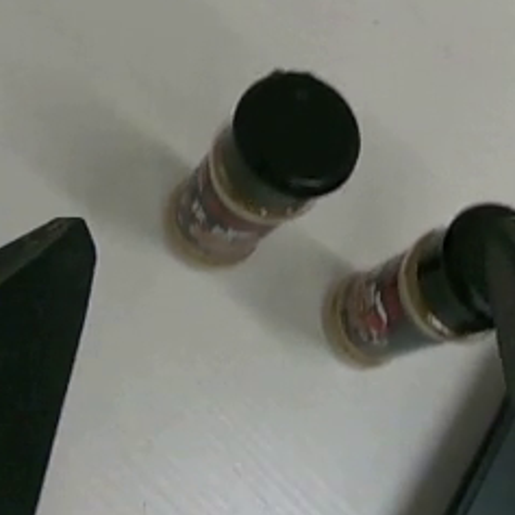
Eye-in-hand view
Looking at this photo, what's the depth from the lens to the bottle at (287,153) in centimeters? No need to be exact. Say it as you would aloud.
twenty-five centimetres

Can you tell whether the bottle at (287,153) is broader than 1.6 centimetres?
yep

